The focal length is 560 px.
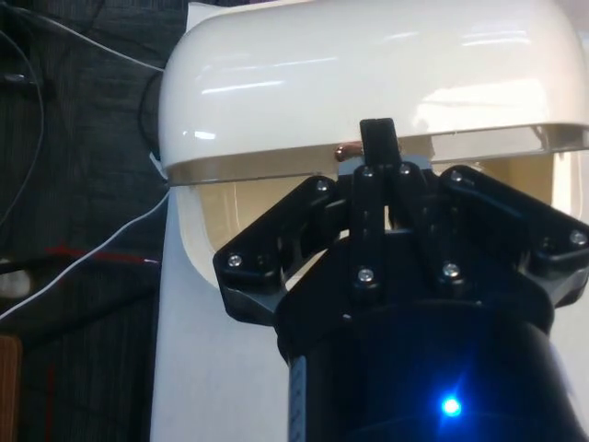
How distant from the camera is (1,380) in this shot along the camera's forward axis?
714mm

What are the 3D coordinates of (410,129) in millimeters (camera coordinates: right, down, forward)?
(74, -66, 364)

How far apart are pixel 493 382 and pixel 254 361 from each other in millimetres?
570

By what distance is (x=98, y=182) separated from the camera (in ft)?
5.011

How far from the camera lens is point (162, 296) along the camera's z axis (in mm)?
676

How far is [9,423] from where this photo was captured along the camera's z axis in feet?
2.362

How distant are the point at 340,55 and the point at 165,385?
465 mm

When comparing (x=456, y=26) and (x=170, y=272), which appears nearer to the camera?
(x=456, y=26)

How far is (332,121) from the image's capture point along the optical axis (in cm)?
37.1

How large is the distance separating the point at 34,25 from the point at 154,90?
1.246 feet

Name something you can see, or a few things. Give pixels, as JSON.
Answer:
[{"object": "copper handle", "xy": [345, 153]}]

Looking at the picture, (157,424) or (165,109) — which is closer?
(165,109)

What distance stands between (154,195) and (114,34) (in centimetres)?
43.1

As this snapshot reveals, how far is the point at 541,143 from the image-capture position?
369 mm

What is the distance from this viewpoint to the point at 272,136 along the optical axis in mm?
377

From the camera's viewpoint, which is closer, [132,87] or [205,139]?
[205,139]

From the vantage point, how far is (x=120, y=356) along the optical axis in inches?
60.49

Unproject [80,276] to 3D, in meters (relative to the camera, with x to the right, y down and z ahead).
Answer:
(-0.590, 0.126, 1.541)
